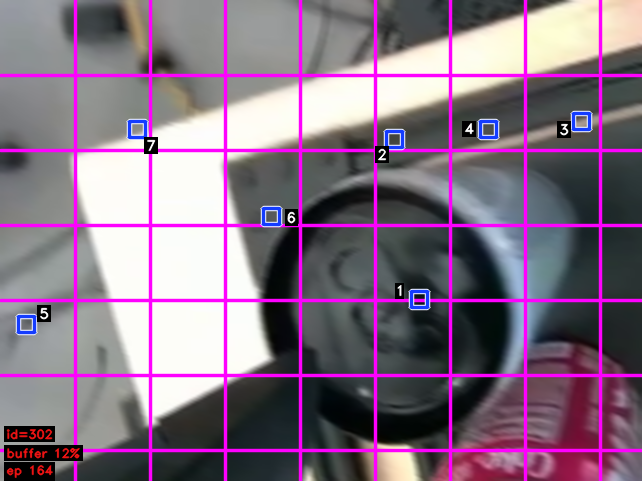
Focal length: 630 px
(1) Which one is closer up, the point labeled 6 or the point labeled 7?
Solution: The point labeled 6.
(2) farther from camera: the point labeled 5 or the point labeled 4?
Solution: The point labeled 5.
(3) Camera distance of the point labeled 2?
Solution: 26.5 cm.
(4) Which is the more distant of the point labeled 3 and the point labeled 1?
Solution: The point labeled 3.
